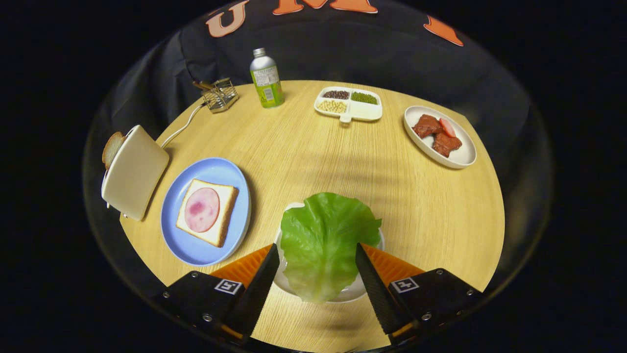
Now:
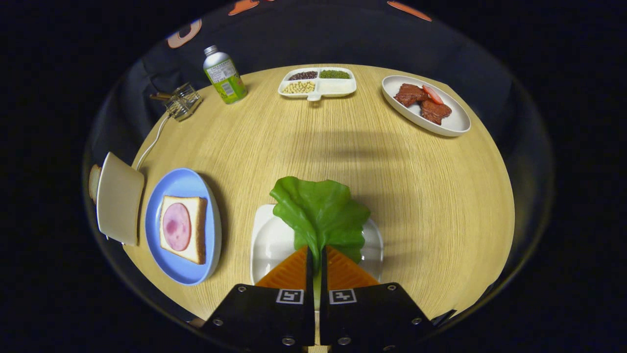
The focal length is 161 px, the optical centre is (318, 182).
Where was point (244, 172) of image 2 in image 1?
[277, 173]
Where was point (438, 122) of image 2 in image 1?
[446, 155]
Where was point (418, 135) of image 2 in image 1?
[426, 164]
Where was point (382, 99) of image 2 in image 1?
[402, 128]
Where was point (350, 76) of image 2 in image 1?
[378, 102]
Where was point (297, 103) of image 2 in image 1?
[329, 121]
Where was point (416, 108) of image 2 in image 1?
[430, 139]
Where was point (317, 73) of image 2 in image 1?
[349, 94]
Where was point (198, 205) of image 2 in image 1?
[231, 193]
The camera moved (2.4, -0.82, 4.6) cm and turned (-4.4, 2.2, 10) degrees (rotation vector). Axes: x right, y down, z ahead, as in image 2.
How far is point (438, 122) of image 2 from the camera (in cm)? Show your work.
In image 1: (446, 155)
Lens distortion: too large to triangulate
Depth ≈ 20.7 cm
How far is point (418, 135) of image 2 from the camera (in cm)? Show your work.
In image 1: (426, 164)
Lens distortion: too large to triangulate
Depth ≈ 21.5 cm
